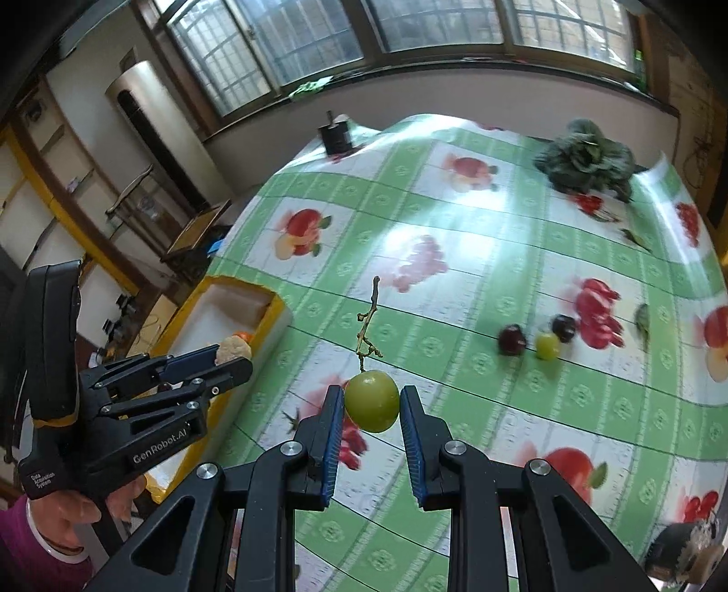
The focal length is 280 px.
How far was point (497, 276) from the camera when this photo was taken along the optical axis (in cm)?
27.8

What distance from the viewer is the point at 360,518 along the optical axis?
195 mm

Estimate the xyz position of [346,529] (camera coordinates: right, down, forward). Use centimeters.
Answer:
(-1.7, 17.5, 19.2)

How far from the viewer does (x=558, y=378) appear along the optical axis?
0.204 meters

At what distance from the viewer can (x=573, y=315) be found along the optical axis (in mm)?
226

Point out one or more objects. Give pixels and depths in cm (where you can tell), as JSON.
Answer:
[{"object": "green grape", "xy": [547, 345], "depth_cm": 20.6}, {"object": "black cup", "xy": [336, 135], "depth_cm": 42.9}, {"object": "bare stem", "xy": [367, 319]}, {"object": "loose leaf", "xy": [643, 319]}]

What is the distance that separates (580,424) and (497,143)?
0.461 meters

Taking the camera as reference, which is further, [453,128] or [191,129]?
[191,129]

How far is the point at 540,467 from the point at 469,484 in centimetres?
2.4

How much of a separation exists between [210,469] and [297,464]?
1.05 inches

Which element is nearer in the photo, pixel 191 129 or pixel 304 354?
pixel 304 354

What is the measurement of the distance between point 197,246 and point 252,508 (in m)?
1.523

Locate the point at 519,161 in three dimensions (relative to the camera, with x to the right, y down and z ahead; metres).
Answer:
(0.260, -0.274, 0.367)

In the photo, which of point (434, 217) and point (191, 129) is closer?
point (434, 217)

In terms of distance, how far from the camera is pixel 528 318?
243 millimetres

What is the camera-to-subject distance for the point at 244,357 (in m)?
0.186

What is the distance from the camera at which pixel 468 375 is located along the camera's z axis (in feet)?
0.774

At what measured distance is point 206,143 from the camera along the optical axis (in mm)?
1434
